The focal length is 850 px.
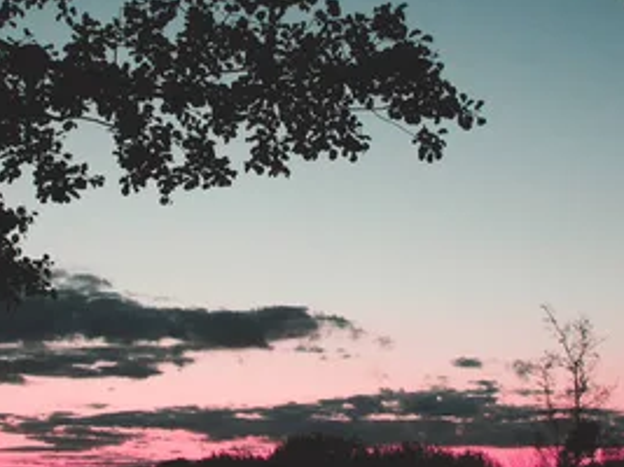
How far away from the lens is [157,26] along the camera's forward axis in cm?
1017

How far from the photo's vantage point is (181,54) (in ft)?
33.4

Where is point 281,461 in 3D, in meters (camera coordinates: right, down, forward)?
(-0.73, 5.42, 21.23)

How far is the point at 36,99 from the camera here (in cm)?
1036

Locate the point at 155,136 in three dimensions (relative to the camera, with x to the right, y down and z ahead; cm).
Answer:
(-197, -124, 1066)

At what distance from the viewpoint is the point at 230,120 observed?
1042 centimetres

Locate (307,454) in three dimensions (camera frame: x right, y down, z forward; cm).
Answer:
(-11, 526, 2123)

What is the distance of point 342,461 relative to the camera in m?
20.6

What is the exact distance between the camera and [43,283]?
1218 cm

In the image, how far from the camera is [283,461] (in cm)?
2120

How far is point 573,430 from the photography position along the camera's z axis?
38.2 m

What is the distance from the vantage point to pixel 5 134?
35.6 ft

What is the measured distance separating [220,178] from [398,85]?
8.63 feet
